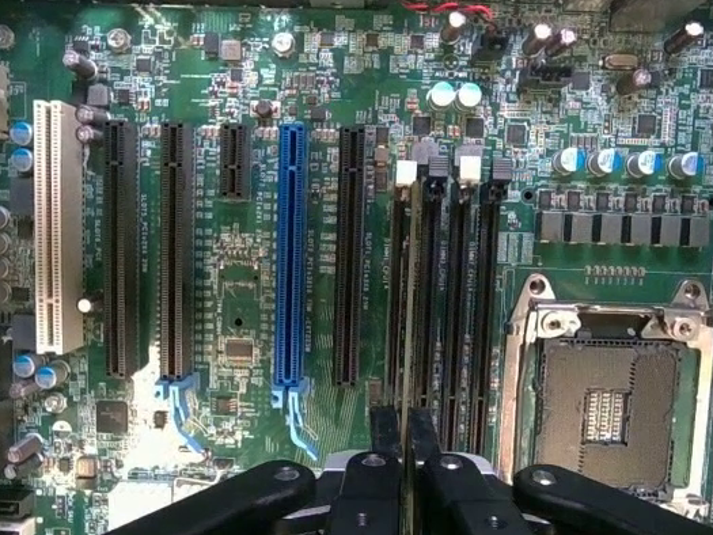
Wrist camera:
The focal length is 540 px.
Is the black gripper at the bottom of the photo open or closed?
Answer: The gripper is closed on a thin upright piece.
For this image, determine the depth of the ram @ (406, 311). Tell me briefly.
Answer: The estimated depth of the ram @ (406, 311) from the camera is 17.9 centimeters.
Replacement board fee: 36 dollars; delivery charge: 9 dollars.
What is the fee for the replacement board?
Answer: 36 dollars
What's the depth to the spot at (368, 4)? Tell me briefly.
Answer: The range from the camera to the spot at (368, 4) is 18.4 centimeters.
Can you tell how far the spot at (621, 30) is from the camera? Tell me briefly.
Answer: The spot at (621, 30) is at a depth of 18.5 centimeters.
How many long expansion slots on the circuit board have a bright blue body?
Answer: One long slot has a bright blue body.
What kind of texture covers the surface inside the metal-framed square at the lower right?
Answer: It has a fine, dotted texture made of many tiny contacts.
